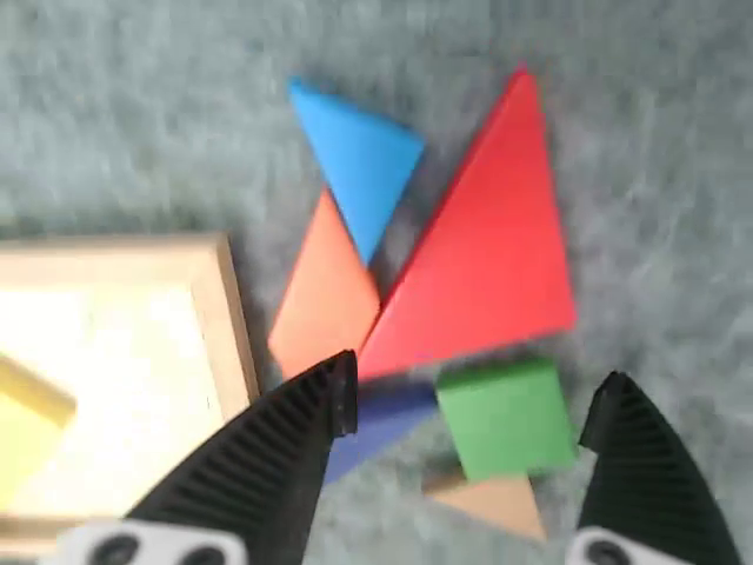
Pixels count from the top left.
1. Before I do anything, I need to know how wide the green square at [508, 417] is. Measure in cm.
3.5 centimetres
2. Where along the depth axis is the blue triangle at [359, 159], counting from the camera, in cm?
12.7 centimetres
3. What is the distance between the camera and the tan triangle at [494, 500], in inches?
7.0 inches
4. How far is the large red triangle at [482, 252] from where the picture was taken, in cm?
13.7 centimetres
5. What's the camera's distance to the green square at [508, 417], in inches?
6.4 inches
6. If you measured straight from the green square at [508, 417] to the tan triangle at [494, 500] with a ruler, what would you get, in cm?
3.7 centimetres
